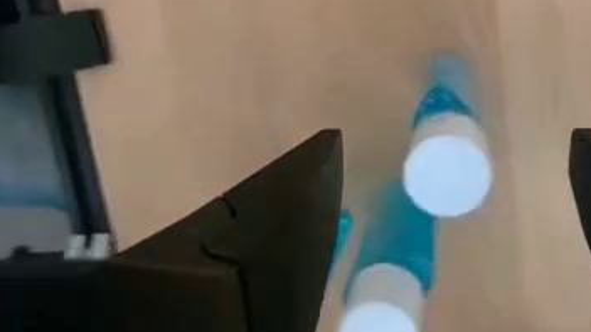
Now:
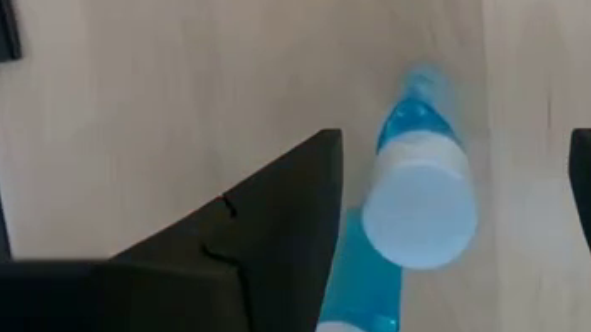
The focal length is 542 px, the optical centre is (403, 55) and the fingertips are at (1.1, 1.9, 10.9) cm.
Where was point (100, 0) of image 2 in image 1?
[175, 11]
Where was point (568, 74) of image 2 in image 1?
[572, 60]
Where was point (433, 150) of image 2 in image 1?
[456, 127]
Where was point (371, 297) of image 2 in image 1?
[409, 243]
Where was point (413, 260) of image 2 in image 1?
[445, 212]
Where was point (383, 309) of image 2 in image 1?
[420, 250]
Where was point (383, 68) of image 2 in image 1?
[415, 58]
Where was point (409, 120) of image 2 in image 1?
[437, 104]
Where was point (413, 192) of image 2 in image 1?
[442, 161]
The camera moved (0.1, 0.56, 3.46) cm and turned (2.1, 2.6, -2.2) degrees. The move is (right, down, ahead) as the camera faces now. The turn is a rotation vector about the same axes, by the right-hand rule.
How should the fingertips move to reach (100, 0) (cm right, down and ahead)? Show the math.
Match in image 1: (175, 11)
Lens distortion: small
Corrected for the turn = (175, 11) rotated by (-2.1, -2.6, 2.2) degrees = (148, 21)
Disparity in x = 148 - 100 = 48 px
Pixels from centre = 148 - 403 = -255 px
Depth = (focal length * move right - pixels from centre * move ahead) / disparity = (542 * 0.1 - (-255) * 3.46) / 48 = (54.2 - (-882.3)) / 48 = 936.5 / 48 = 19.5 cm
Right of the camera = (x - centre x) * depth / focal length = (100 - 403) * 19.5 / 542 = -10.9 cm
Down from the camera = (y - centre y) * depth / focal length = (0 - 55) * 19.5 / 542 = -2.0 cm
Offset = (right, down, depth) - fingertips = (-10.9, -2.0, 19.5) - (1.1, 1.9, 10.9) = (-12.0, -3.9, 8.6) cm
Would the fingertips close on that exact spot? no
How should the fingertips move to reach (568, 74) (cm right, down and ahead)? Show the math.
Match in image 1: (572, 60)
Lens distortion: small
Corrected for the turn = (572, 60) rotated by (-2.1, -2.6, 2.2) degrees = (545, 86)
Disparity in x = 545 - 568 = -23 px
Pixels from centre = 545 - 403 = 142 px
Depth = (focal length * move right - pixels from centre * move ahead) / disparity = (542 * 0.1 - 142 * 3.46) / (-23) = (54.2 - 491.32) / (-23) = -437.12 / (-23) = 19.0 cm
Right of the camera = (x - centre x) * depth / focal length = (568 - 403) * 19.0 / 542 = 5.8 cm
Down from the camera = (y - centre y) * depth / focal length = (74 - 55) * 19.0 / 542 = 0.7 cm
Offset = (right, down, depth) - fingertips = (5.8, 0.7, 19.0) - (1.1, 1.9, 10.9) = (4.7, -1.2, 8.1) cm
Would the fingertips close on that exact spot? no
